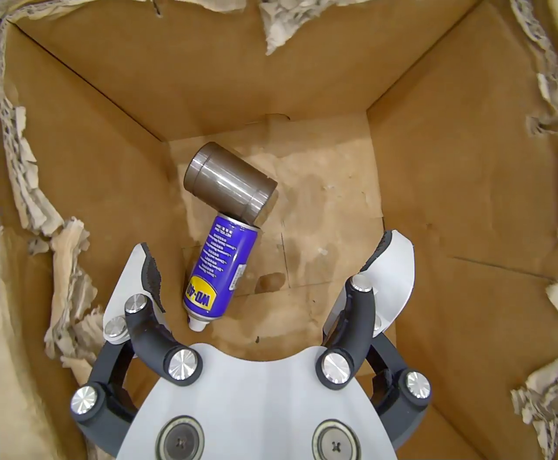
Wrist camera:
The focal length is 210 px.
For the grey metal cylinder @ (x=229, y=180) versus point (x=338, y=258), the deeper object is point (x=338, y=258).
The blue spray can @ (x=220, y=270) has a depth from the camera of 17.9 cm.
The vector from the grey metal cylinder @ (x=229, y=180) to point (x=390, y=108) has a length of 15.3 cm.
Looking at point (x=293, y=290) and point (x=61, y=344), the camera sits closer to point (x=61, y=344).
